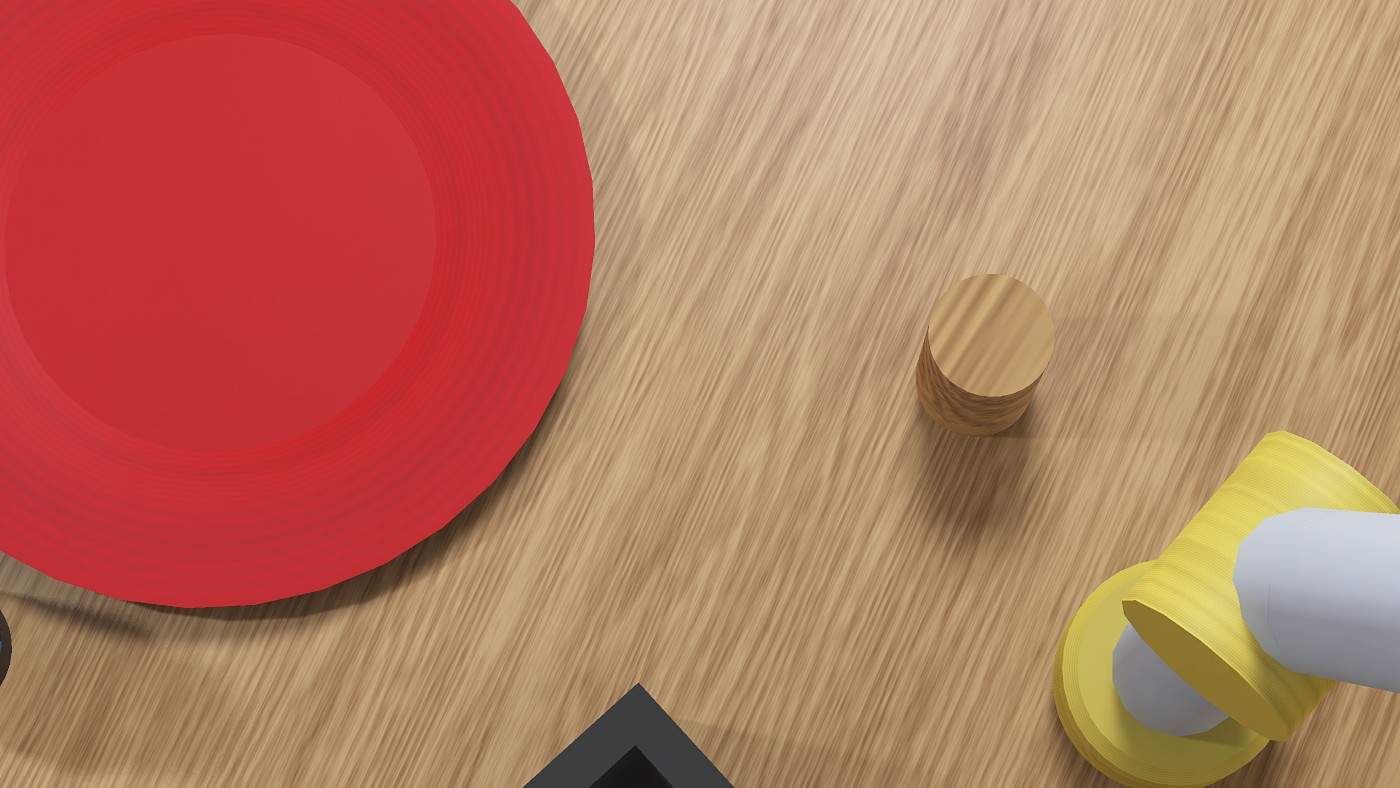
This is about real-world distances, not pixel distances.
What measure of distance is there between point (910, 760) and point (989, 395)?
0.120 m

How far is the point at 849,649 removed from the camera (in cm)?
95.7

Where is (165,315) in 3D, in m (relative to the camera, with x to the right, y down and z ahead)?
(-0.169, -0.025, 0.976)

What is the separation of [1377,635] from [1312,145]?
1.178 ft

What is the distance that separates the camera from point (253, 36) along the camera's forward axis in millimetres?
996

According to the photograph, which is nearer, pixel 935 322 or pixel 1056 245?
pixel 935 322

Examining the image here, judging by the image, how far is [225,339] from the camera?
97.5 cm

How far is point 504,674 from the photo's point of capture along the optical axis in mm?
956

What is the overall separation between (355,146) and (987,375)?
0.222 m

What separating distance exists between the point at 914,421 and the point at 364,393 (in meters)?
0.174

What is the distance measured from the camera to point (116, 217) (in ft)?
3.226

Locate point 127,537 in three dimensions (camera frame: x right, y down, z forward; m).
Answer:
(-0.177, 0.044, 0.953)

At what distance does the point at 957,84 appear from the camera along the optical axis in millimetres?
996

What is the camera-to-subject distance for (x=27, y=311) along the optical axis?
3.205 feet

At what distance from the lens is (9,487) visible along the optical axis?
0.956m
